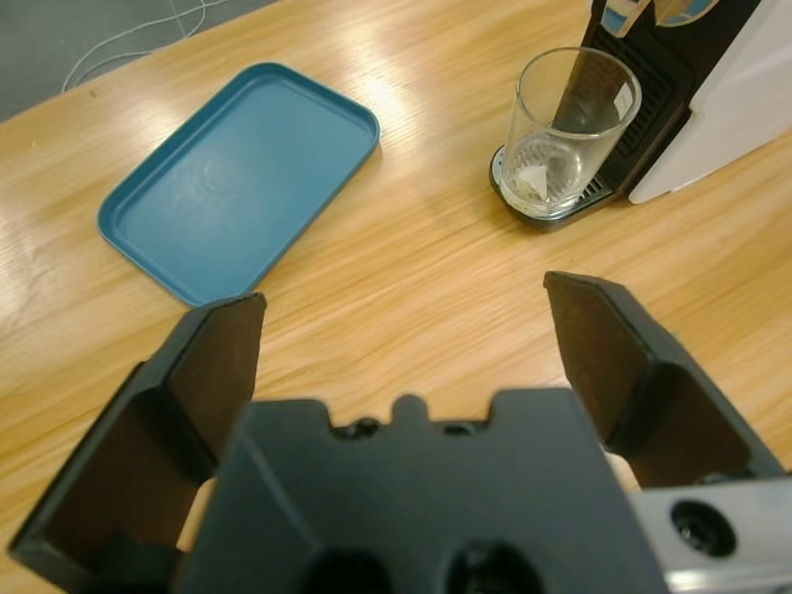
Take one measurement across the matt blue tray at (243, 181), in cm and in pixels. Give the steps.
Real span ≈ 24.0 cm
Edge pixels: (150, 276), (321, 84)
Span in the image = √((321 − 150)² + (276 − 84)²) = 257 px
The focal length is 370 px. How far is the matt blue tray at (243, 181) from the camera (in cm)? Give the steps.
Depth = focal length × real span ÷ span in the image = 370 × 24.0 ÷ 257 = 34.6 cm
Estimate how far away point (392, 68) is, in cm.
37.5
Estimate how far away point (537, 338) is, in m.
0.282
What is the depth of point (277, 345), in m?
0.291
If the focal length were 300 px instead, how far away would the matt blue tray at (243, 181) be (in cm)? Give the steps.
Depth = focal length × real span ÷ span in the image = 300 × 24.0 ÷ 257 = 28.0 cm
